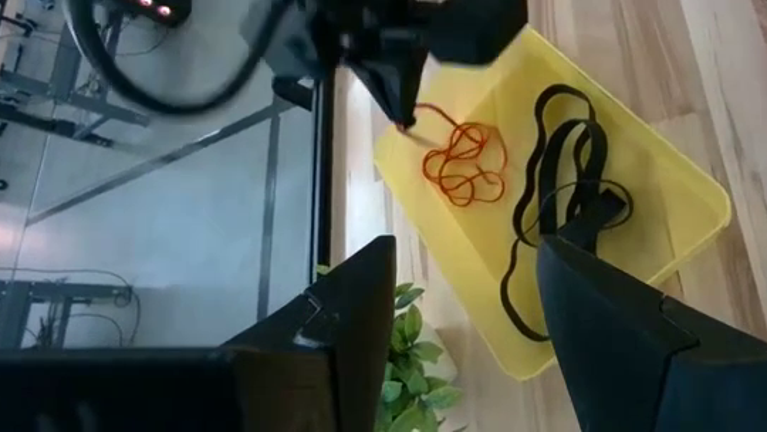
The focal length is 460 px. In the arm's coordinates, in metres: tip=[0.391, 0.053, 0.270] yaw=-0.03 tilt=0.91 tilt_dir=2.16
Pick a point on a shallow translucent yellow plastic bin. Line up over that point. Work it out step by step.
Shallow translucent yellow plastic bin: pixel (489, 95)
Going straight down, the gripper lands at: (689, 316)
Gap right in the picture ≈ -0.142 m
Gap up in the picture ≈ 0.219 m
Picture right, in the arm's axes = (cos(yaw), sin(yaw)) = (cos(-0.03), sin(-0.03)) = (1.000, -0.030)
Picture up, in the arm's axes = (-sin(yaw), cos(yaw)) = (0.030, 1.000)
Move = gap right × picture right + gap up × picture up = -0.142 × (1.000, -0.030) + 0.219 × (0.030, 1.000) = (-0.135, 0.223) m
Target = tip + move = (0.391, 0.053) + (-0.135, 0.223) = (0.256, 0.276) m
Distance to move = √((-0.135)² + 0.223²) = 0.261 m
Lined up before moving (within 0.02 m)? 0.261 ≥ 0.02, so no
